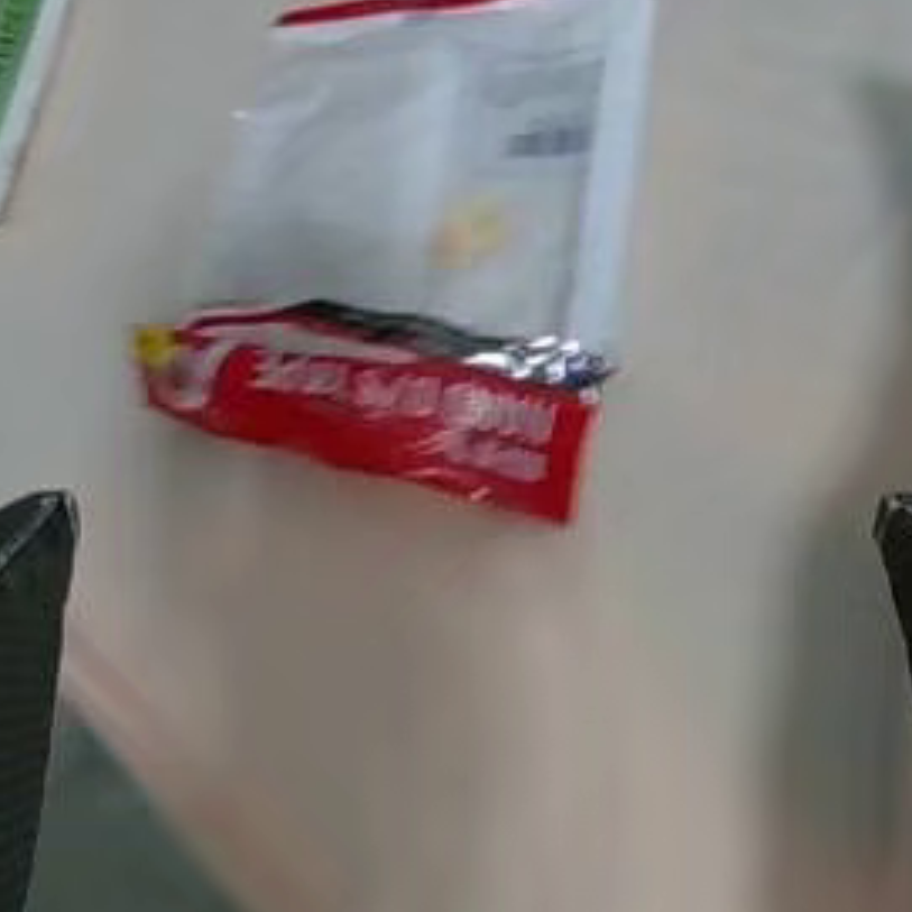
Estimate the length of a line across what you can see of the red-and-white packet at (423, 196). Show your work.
Actual size ≈ 12.5 cm
Endpoints: (237, 149), (622, 248)
Apparent size = √((622 − 237)² + (248 − 149)²) = 398 px
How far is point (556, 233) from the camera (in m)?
0.388
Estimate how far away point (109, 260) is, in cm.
41.8
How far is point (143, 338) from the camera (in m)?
0.387
